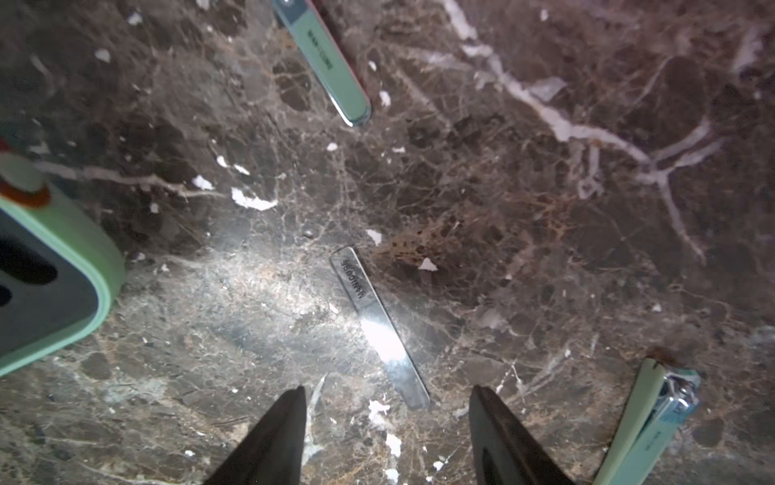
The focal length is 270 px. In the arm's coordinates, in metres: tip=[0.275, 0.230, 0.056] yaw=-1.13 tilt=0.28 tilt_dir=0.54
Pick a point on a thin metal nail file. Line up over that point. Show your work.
Thin metal nail file: pixel (379, 327)
Spot straight below the gripper: (388, 339)
Offset right in the picture: about -0.005 m
Offset up in the picture: about 0.006 m
Picture right, in the arm's axes = (cos(yaw), sin(yaw)) = (cos(-1.13), sin(-1.13)) = (0.427, -0.904)
Picture up, in the arm's axes = (-sin(yaw), cos(yaw)) = (0.904, 0.427)
Move = offset right * picture right + offset up * picture up = -0.005 * (0.427, -0.904) + 0.006 * (0.904, 0.427) = (0.003, 0.007) m
Goal = tip + move = (0.275, 0.230) + (0.003, 0.007) = (0.278, 0.237) m
Distance to move = sqrt(0.003^2 + 0.007^2) = 0.008 m
Lined up before moving (within 0.02 m)? 0.008 < 0.02, so yes
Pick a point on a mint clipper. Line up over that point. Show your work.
Mint clipper: pixel (333, 68)
Spot straight below the gripper: (388, 339)
Offset right in the picture: about -0.023 m
Offset up in the picture: about 0.113 m
Picture right, in the arm's axes = (cos(yaw), sin(yaw)) = (cos(-1.13), sin(-1.13)) = (0.427, -0.904)
Picture up, in the arm's axes = (-sin(yaw), cos(yaw)) = (0.904, 0.427)
Move = offset right * picture right + offset up * picture up = -0.023 * (0.427, -0.904) + 0.113 * (0.904, 0.427) = (0.092, 0.069) m
Goal = tip + move = (0.275, 0.230) + (0.092, 0.069) = (0.367, 0.299) m
Distance to move = sqrt(0.092^2 + 0.069^2) = 0.115 m
Lined up before moving (within 0.02 m)? 0.115 >= 0.02, so no
